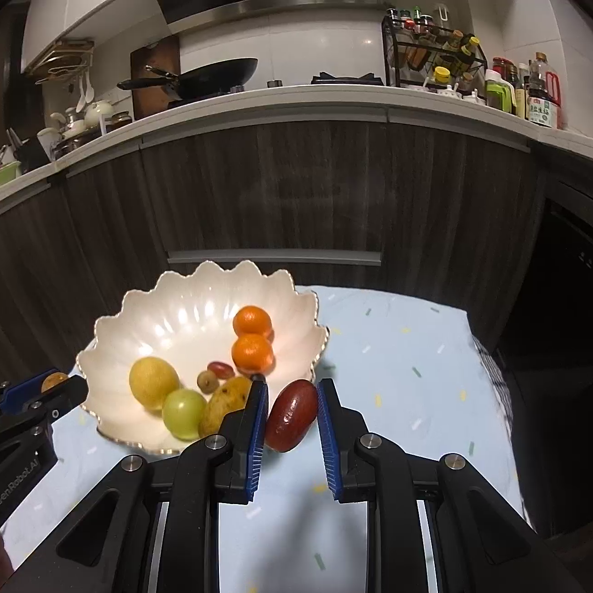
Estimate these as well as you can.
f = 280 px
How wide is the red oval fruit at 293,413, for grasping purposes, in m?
0.017 meters

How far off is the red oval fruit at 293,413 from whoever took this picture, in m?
Its depth is about 0.107 meters.

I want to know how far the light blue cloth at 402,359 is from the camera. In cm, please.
It's about 31.2 centimeters away.

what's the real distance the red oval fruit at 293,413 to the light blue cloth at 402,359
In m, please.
approx 0.243 meters

